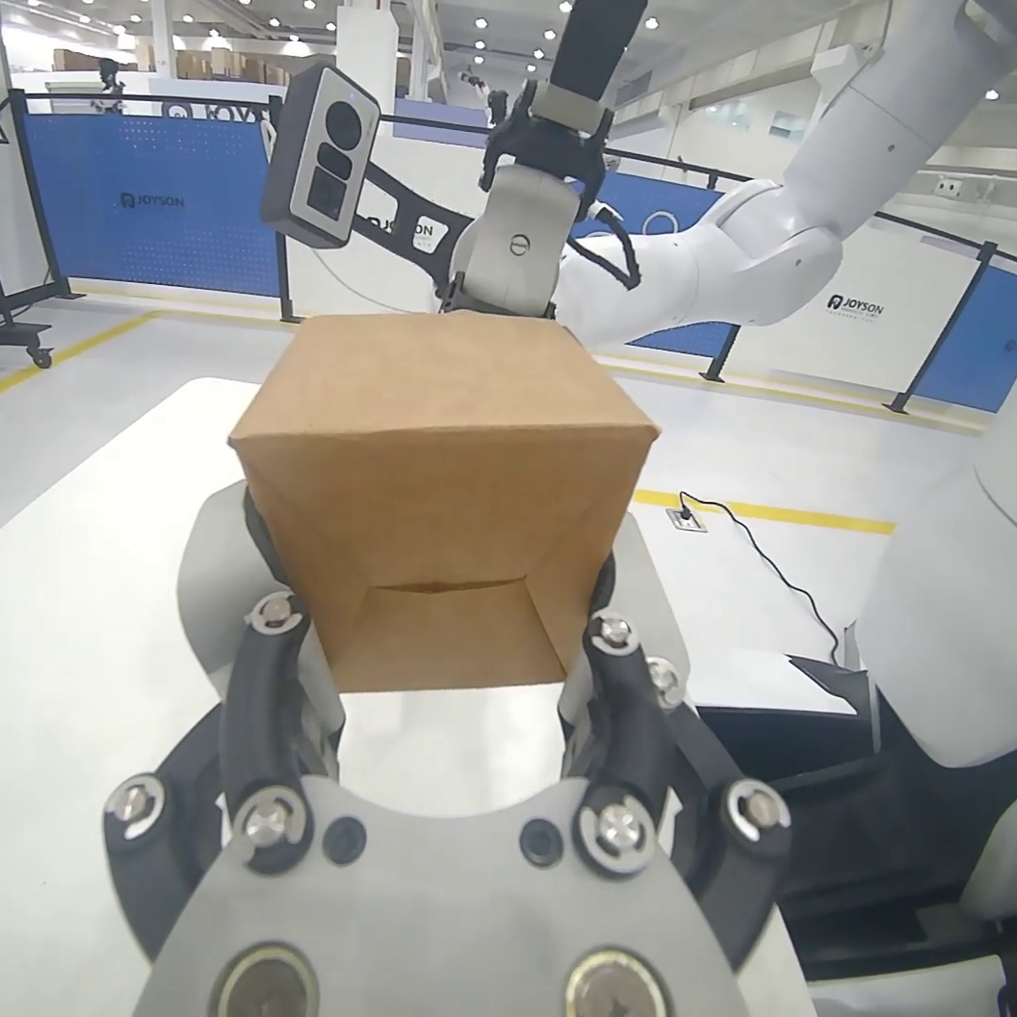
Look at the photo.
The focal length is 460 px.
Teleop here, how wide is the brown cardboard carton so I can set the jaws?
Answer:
3.1 inches
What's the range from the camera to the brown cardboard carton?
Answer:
3.5 inches
